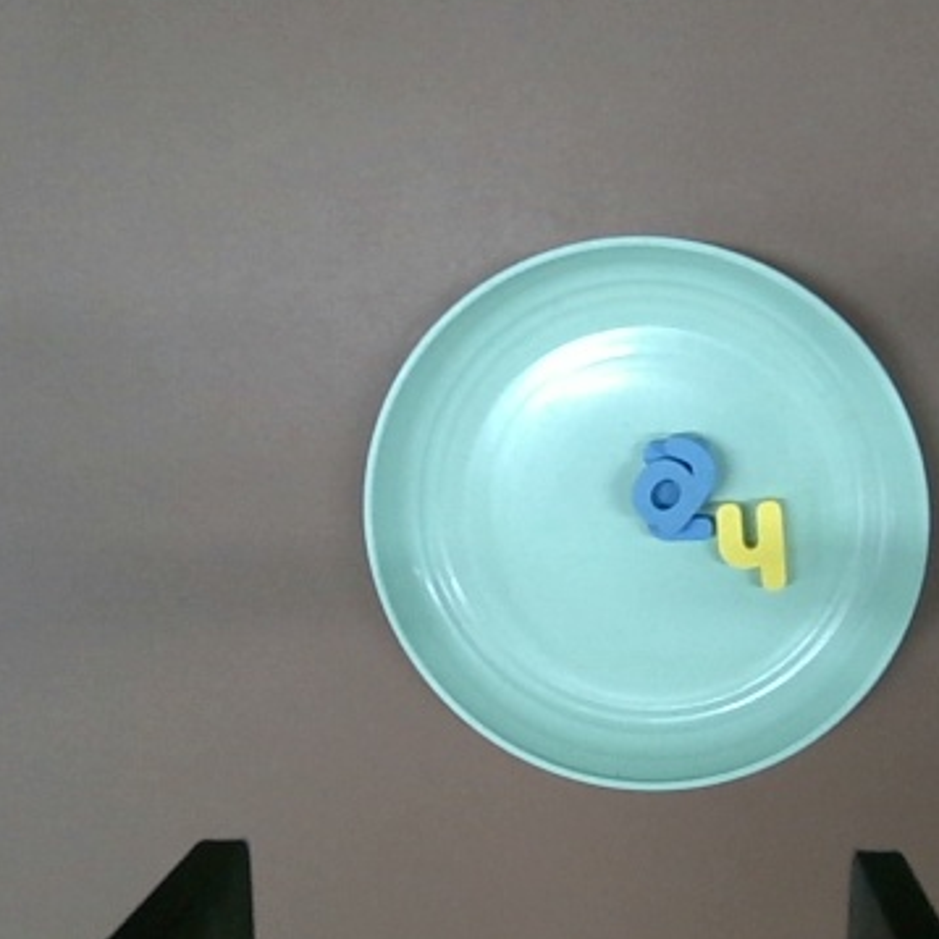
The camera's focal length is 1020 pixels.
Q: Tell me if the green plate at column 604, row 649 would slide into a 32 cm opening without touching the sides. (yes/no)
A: yes
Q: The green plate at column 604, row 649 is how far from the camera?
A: 38.8 cm
